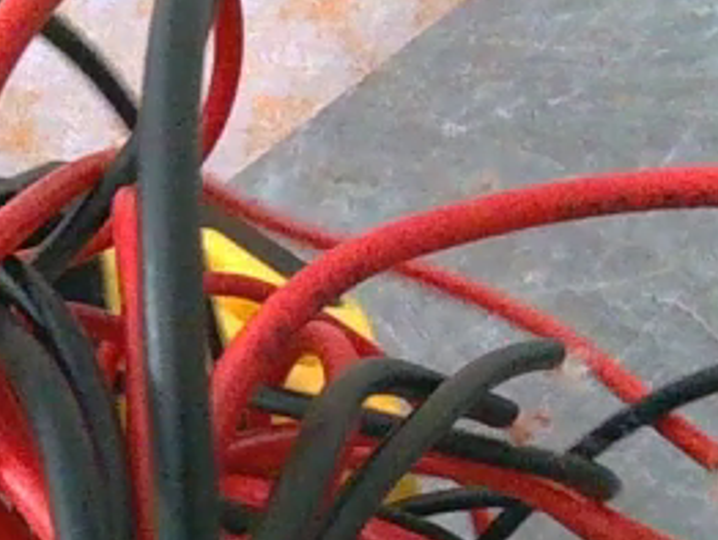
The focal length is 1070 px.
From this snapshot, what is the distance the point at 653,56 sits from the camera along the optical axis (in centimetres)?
52.8

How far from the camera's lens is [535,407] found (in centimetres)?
41.1

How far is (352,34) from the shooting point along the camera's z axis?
740 millimetres

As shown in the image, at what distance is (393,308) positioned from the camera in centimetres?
49.5

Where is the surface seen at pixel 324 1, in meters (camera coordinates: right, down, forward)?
(-0.025, -0.174, 0.723)

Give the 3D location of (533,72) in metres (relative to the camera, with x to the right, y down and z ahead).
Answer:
(0.084, -0.098, 0.573)

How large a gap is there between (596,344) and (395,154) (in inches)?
7.99

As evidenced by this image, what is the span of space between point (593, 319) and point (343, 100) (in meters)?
0.282

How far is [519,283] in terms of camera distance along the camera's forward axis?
46.3 centimetres

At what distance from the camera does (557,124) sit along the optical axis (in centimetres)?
53.0

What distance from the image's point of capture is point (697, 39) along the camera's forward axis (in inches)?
20.45

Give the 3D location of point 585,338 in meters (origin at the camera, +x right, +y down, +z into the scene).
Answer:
(0.083, 0.027, 0.421)

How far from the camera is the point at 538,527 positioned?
0.371 metres

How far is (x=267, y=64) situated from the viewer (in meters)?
0.729
